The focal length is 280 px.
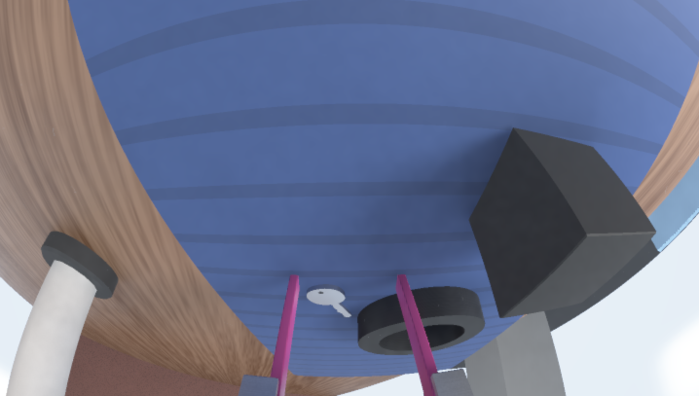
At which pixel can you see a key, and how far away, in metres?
(328, 297), 0.193 metres

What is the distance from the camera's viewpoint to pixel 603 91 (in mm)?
83

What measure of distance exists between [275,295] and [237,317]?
7.9 cm

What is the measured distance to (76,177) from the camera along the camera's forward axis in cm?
11.1

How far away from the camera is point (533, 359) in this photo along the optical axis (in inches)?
41.22

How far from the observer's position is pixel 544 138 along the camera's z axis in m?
0.098

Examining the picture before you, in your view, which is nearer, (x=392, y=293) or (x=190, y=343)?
(x=392, y=293)

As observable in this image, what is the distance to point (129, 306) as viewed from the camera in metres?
0.254

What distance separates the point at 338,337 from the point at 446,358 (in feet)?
0.769

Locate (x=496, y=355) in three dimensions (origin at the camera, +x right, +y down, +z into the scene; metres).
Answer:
(0.695, 0.731, 1.046)

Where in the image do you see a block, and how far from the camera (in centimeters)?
(554, 224), 7.5 centimeters

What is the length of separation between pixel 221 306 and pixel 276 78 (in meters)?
0.212

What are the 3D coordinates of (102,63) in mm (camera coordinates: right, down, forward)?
(-98, -55, 72)

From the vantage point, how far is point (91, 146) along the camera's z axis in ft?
0.323

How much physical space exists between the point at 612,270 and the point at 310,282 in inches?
7.00

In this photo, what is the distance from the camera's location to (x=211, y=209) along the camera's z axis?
13.2 cm

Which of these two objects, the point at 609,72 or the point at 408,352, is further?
the point at 408,352

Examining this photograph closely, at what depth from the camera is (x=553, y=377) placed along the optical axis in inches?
39.07
